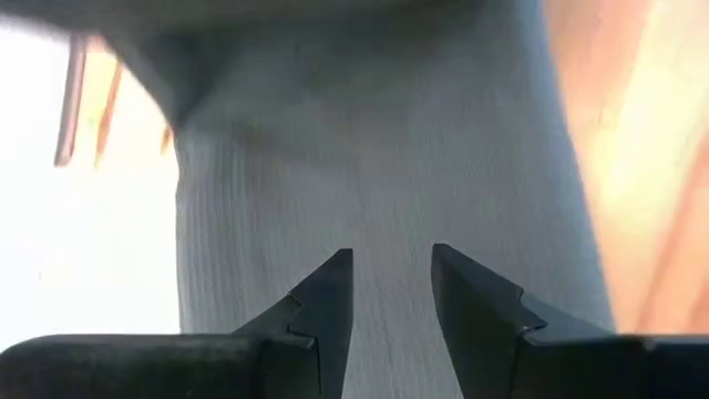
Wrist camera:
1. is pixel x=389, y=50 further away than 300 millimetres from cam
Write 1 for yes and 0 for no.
0
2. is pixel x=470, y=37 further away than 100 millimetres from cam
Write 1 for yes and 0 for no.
1
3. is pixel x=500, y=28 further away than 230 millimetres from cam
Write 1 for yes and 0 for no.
0
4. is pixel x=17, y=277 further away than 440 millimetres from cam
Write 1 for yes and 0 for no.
0
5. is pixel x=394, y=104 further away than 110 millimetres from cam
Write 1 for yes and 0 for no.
1
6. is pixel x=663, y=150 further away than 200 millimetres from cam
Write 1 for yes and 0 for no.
0
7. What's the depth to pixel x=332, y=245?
152 millimetres.
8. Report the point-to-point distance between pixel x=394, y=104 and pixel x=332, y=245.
66 millimetres.
